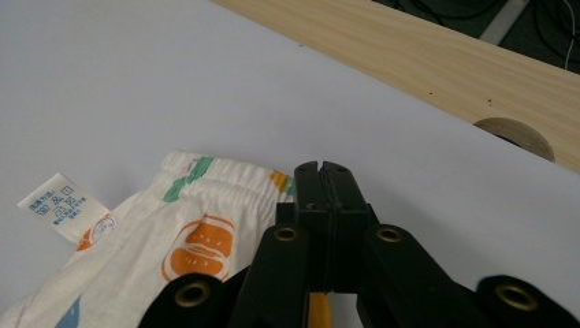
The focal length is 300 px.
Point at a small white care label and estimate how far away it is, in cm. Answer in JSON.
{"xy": [63, 207], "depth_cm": 14.7}
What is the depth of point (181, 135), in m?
0.189
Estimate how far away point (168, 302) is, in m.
0.056
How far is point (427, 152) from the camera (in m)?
0.164
